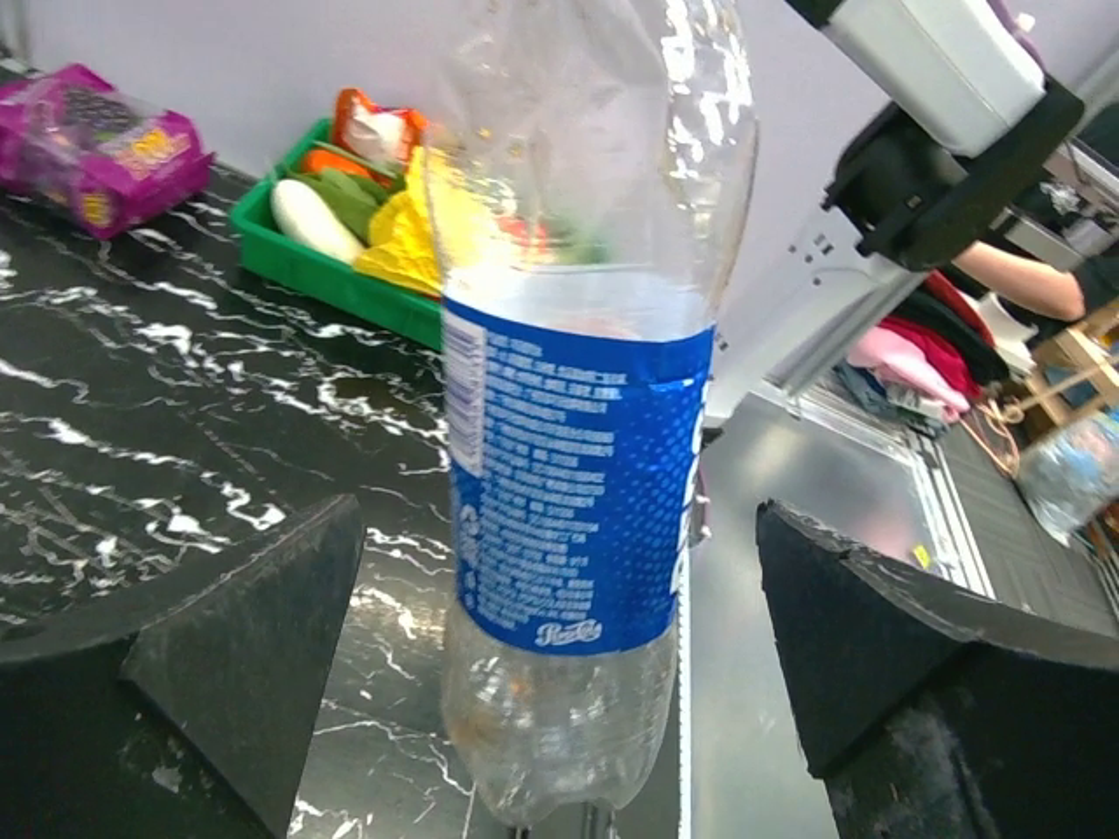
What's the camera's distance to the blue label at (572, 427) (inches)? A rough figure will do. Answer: About 5 in
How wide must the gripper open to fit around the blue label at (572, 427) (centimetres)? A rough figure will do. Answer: About 5 cm
